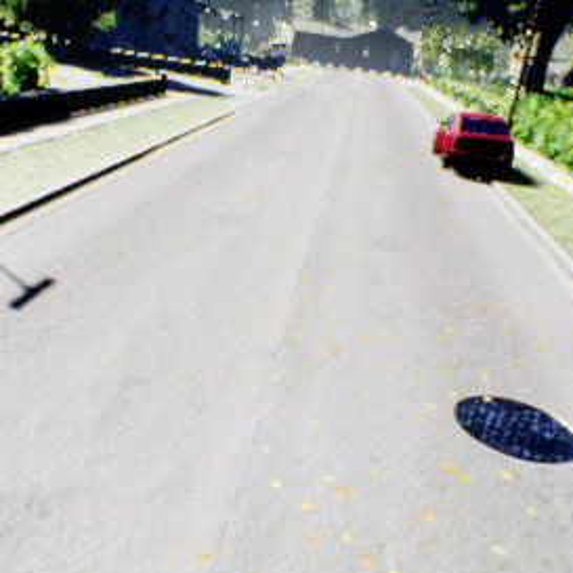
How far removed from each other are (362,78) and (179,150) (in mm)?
62638

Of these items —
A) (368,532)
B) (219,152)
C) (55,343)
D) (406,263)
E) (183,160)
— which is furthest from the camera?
(219,152)

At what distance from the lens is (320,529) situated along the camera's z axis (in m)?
4.45

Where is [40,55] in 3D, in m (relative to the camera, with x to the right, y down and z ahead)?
(-6.73, -6.28, 18.32)

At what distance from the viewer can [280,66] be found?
67504 millimetres

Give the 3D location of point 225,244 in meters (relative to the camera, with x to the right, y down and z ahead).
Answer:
(-0.93, -0.62, 10.14)

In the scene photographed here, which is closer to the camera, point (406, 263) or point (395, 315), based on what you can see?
point (395, 315)

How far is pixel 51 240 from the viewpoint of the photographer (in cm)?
920

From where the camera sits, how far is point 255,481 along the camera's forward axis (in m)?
4.83

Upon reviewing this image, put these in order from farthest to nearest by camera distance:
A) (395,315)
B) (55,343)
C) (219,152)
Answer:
(219,152) > (395,315) > (55,343)

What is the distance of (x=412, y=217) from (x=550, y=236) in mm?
2711

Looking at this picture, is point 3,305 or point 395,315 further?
point 395,315

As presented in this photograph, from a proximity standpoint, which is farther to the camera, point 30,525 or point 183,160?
point 183,160

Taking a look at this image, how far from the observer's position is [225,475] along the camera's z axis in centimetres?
484

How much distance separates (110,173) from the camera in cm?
1366

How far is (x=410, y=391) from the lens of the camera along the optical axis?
256 inches

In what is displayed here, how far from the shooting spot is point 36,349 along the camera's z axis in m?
6.21

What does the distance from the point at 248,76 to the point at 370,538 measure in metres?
49.3

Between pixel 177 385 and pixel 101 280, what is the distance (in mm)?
2635

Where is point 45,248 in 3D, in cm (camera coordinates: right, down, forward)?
(-322, -49, 885)

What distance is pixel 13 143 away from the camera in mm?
14490

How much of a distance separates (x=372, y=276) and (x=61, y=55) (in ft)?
127

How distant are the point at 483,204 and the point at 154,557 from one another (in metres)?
13.8
